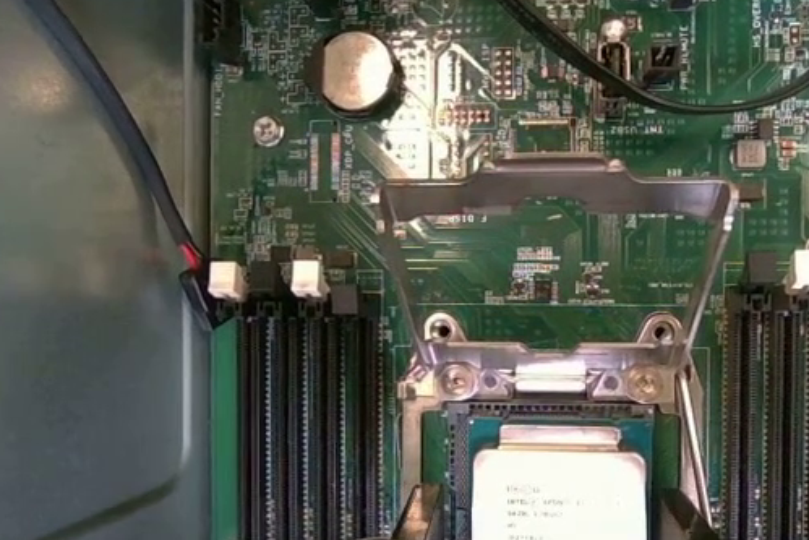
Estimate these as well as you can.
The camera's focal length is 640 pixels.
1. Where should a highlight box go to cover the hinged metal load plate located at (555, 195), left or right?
right
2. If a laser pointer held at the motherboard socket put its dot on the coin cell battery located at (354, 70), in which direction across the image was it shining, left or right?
left
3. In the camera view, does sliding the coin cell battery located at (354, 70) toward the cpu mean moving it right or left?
right
